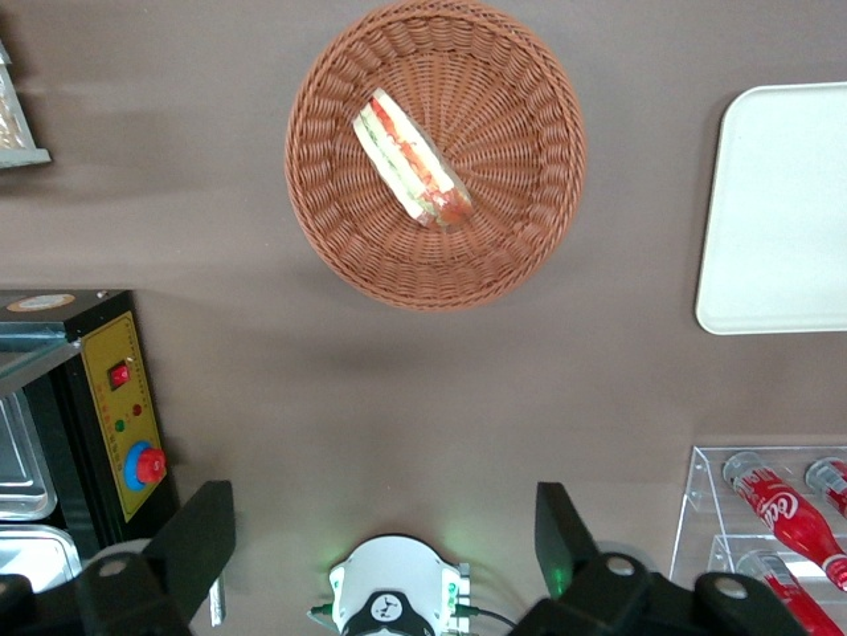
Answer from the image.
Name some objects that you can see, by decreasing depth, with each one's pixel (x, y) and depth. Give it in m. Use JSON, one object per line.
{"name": "clear plastic container", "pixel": [716, 528], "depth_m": 0.706}
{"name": "red soda bottle", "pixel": [765, 566], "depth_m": 0.639}
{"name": "white tray", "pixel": [776, 249], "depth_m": 0.573}
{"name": "red soda bottle", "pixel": [793, 520], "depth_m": 0.544}
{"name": "brown wicker basket", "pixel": [496, 102], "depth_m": 0.517}
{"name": "wrapped sandwich", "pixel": [401, 153], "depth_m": 0.461}

